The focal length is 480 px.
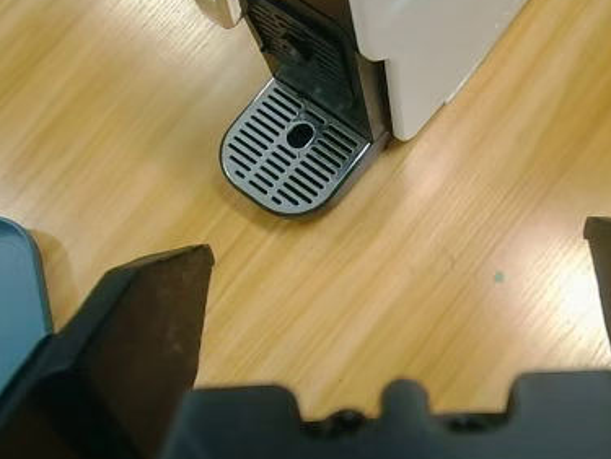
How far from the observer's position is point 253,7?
274mm

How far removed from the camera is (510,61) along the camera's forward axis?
1.113 ft

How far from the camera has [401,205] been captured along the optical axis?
0.325 m

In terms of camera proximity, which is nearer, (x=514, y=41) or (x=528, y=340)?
(x=528, y=340)

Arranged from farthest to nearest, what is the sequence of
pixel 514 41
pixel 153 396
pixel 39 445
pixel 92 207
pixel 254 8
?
pixel 92 207
pixel 514 41
pixel 254 8
pixel 153 396
pixel 39 445

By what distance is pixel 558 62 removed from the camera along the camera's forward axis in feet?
1.085

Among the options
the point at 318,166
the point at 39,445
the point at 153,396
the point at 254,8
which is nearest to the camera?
the point at 39,445

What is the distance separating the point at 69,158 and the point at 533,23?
1.146 feet

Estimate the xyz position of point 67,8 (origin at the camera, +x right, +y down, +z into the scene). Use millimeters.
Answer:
(-181, -170, 438)

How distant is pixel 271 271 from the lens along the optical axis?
1.089 feet

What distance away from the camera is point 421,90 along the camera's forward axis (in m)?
0.293

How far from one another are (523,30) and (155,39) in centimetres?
27.5

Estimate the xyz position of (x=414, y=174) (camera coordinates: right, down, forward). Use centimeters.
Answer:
(7.4, -3.8, 33.0)

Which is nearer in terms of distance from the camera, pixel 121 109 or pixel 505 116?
pixel 505 116

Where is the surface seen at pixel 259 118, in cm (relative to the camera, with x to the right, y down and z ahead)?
(-2.8, -7.2, 33.7)

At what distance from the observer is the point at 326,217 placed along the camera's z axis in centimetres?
33.5

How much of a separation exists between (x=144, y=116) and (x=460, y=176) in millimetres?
233

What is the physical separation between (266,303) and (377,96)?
148 millimetres

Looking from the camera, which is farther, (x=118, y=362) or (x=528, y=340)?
(x=528, y=340)

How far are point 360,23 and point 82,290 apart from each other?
0.848ft

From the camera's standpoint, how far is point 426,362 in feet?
0.950

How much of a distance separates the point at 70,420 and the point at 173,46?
368 millimetres

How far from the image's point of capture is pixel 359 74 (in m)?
0.251
